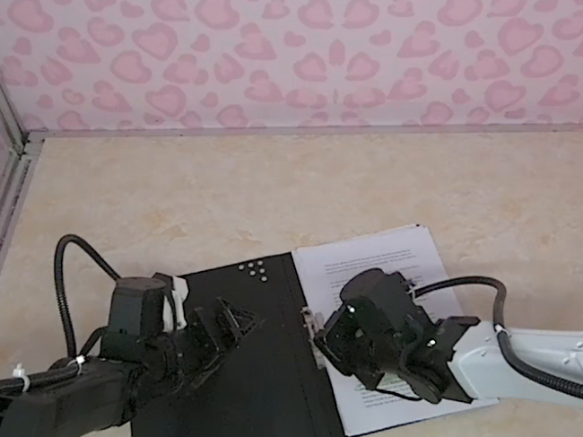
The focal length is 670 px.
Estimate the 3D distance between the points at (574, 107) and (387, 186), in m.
0.390
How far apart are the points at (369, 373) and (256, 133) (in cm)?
55.4
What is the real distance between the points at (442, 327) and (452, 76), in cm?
59.6
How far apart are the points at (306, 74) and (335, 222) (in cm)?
27.1
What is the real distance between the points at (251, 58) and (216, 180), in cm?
21.9
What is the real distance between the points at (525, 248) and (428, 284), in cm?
29.8
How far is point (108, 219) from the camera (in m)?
1.116
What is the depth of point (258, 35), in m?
1.114
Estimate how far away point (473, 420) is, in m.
0.895
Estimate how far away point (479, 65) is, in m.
1.169
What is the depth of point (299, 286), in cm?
102.4
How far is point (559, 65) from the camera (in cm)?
117.1
